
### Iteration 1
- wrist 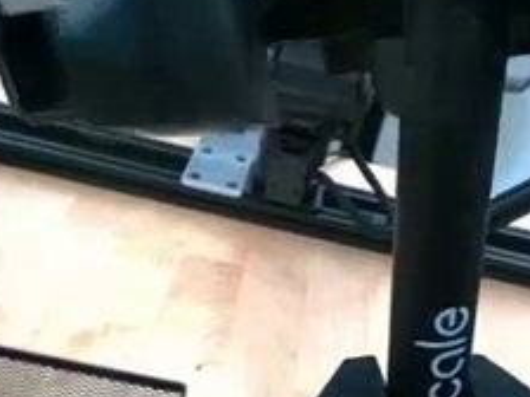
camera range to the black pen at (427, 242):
9cm
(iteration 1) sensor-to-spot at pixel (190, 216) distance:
63cm

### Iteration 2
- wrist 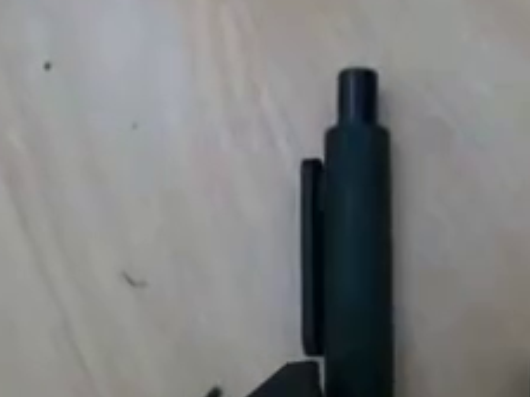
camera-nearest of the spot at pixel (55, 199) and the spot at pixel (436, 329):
the spot at pixel (436, 329)
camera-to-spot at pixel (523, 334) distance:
9cm
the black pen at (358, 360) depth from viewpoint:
10cm
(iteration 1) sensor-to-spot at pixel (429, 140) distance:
8cm
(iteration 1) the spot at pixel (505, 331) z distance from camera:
57cm
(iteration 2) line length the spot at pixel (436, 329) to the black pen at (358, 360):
1cm
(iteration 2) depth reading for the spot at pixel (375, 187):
10cm
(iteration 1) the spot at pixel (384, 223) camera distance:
65cm
